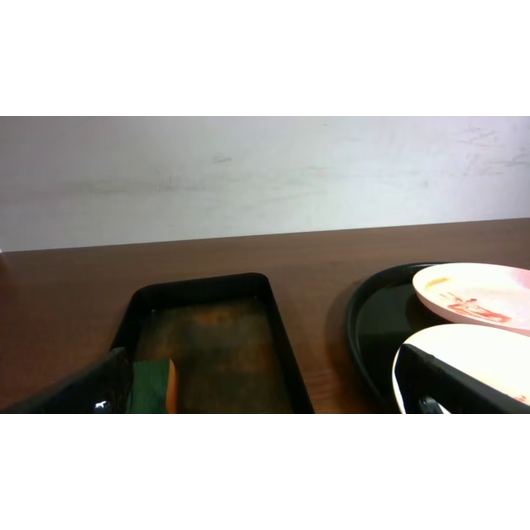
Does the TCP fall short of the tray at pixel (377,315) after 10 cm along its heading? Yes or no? Yes.
